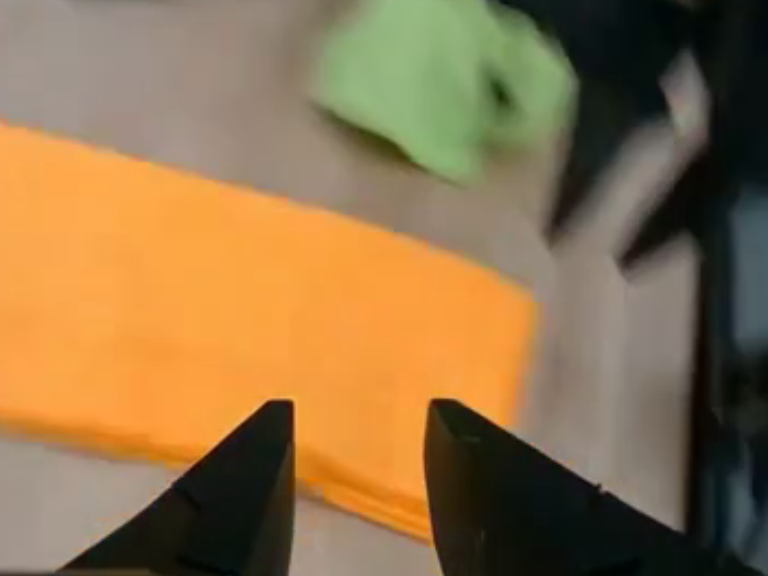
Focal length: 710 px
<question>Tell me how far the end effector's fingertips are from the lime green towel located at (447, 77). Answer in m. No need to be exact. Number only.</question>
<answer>0.37</answer>
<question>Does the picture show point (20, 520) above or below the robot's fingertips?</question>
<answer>below</answer>
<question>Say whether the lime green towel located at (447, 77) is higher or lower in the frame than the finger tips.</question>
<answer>higher</answer>
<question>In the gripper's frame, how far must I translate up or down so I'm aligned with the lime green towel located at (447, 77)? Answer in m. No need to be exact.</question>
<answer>0.05 up</answer>
